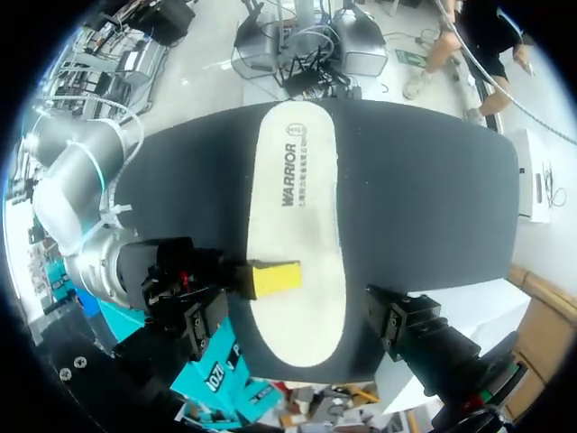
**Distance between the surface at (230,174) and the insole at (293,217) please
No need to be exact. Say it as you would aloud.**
nine inches

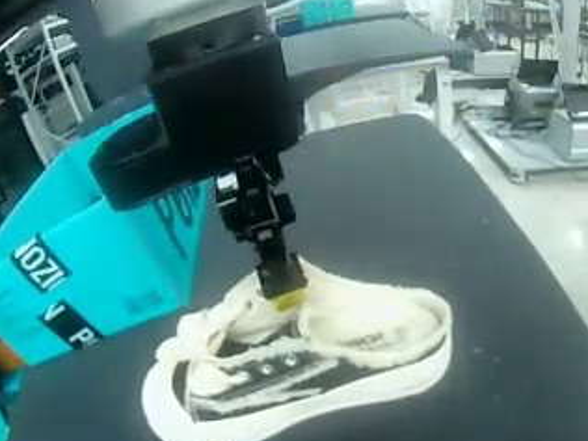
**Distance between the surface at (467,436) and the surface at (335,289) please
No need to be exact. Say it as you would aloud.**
six inches

